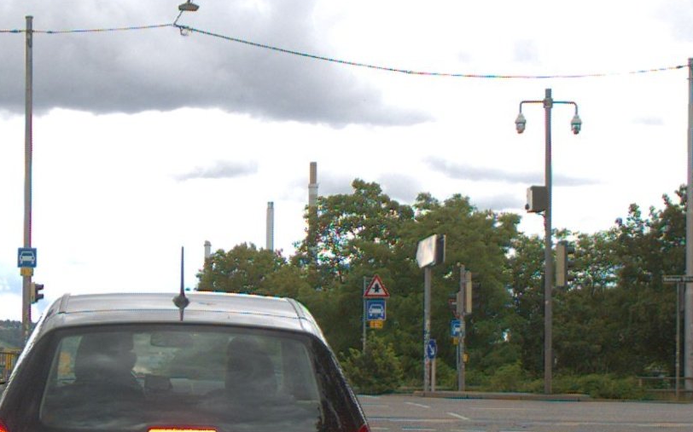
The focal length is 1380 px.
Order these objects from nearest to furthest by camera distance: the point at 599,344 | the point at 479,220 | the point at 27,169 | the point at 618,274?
the point at 27,169, the point at 599,344, the point at 618,274, the point at 479,220

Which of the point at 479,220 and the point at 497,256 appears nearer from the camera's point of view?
the point at 497,256

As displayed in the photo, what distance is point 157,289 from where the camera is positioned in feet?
19.9

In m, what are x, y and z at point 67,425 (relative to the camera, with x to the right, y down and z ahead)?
(-1.04, 0.75, 5.08)

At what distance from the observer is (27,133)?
150 feet

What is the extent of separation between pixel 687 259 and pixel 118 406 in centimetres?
4704

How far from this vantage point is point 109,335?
515 centimetres

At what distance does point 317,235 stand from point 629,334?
26326 millimetres

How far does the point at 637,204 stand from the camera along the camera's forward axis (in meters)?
53.6

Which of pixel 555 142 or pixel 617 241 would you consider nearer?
pixel 555 142

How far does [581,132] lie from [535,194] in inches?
66.8

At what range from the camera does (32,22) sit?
4616cm

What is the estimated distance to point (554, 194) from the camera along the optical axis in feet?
100

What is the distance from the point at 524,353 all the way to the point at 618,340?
13.0 ft

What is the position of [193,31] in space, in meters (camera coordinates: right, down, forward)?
(-4.11, -4.71, 36.93)

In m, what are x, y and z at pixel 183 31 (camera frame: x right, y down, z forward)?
(-4.34, -4.71, 36.90)

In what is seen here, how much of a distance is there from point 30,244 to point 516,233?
22023 millimetres

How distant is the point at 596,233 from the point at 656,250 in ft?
28.9

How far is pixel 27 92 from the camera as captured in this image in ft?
150

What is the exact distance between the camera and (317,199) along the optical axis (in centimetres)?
7721

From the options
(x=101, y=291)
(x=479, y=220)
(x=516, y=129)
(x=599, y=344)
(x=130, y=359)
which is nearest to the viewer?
(x=101, y=291)

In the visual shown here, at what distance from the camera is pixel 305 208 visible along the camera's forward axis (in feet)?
253
